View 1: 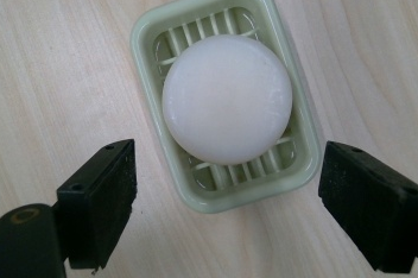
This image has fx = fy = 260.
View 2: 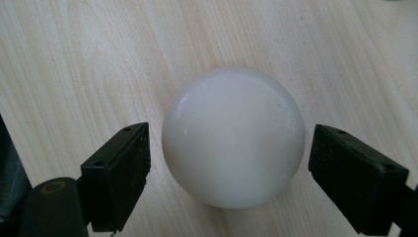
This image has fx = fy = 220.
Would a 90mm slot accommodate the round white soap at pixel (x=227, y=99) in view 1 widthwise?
Yes
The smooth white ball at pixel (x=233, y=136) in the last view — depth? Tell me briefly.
About 92mm from the camera.
